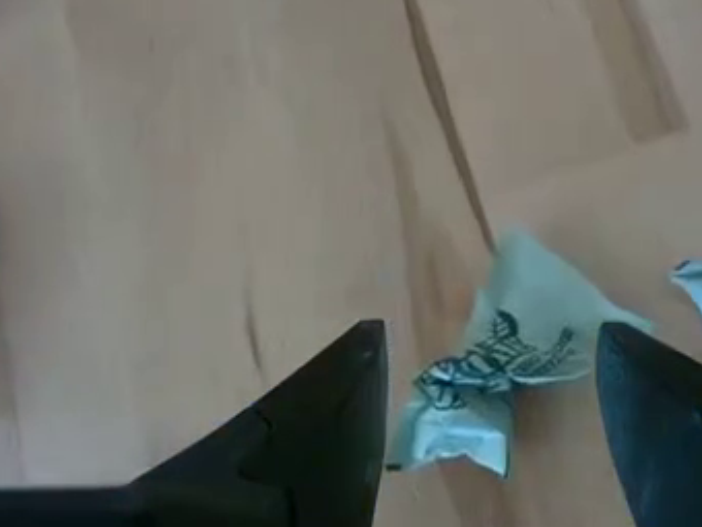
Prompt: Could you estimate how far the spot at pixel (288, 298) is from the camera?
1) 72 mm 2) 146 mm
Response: 2

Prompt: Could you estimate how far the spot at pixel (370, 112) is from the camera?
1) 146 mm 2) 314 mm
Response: 1

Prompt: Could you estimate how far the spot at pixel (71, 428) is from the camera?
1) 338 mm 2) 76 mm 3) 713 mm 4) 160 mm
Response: 4

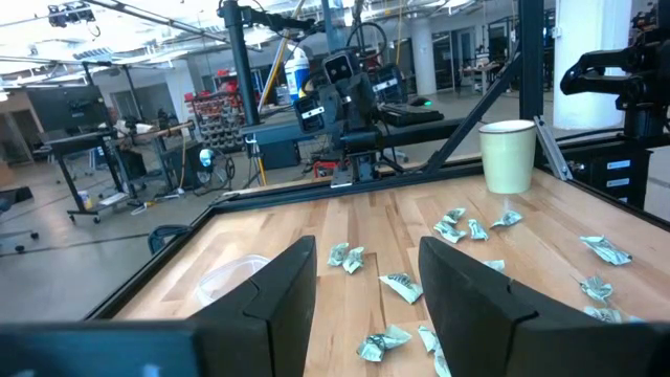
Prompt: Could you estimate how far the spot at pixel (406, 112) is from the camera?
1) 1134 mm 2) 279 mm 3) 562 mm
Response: 1

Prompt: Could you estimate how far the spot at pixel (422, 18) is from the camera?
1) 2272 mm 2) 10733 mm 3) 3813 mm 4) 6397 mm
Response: 3

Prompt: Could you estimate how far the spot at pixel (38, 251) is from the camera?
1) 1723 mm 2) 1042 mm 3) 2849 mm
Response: 3

